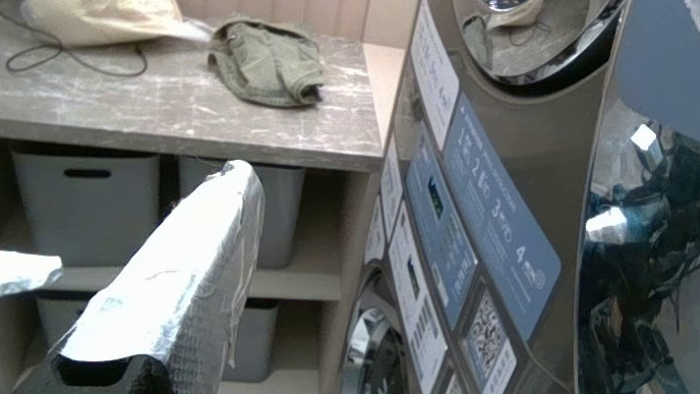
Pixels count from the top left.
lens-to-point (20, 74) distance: 1.31 m
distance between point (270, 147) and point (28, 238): 0.56 m
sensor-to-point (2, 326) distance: 1.61 m
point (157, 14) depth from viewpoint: 1.42 m
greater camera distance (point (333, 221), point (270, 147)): Point (333, 221)
